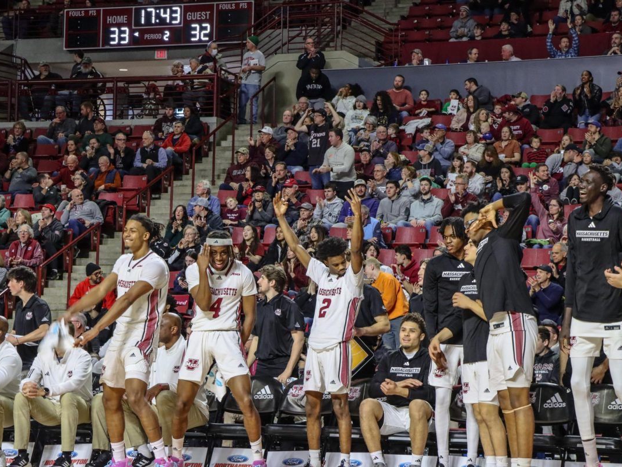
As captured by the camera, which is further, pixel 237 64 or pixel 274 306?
pixel 237 64

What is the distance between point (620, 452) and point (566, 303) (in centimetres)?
137

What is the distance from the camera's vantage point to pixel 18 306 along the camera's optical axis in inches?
398

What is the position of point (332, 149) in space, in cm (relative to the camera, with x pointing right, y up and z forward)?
(35, 135, 1478)

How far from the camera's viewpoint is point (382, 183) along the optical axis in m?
14.3

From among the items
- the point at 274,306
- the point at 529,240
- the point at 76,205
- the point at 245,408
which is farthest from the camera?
the point at 76,205

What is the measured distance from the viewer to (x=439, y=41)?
19279 millimetres

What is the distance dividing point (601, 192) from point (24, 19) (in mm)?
19802

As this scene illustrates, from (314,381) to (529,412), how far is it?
1.96 meters

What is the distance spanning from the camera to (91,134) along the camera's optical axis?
17667 millimetres

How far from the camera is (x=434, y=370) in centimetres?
766

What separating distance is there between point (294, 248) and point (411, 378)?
61.7 inches

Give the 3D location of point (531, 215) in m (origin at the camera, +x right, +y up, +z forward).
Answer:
(3.04, 0.25, 12.64)

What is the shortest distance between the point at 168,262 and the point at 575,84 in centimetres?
857

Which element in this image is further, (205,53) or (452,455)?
(205,53)

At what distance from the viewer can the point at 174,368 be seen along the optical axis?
28.6 ft

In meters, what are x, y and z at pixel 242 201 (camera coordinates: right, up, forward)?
(-1.12, 0.52, 14.96)

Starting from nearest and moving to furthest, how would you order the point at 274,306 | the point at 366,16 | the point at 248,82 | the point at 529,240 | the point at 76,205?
the point at 274,306
the point at 529,240
the point at 76,205
the point at 248,82
the point at 366,16

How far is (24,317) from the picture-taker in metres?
9.95

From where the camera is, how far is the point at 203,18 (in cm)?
2061

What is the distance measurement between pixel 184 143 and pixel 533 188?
679cm

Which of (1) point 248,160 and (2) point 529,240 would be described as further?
(1) point 248,160

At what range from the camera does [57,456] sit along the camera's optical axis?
8.61 m
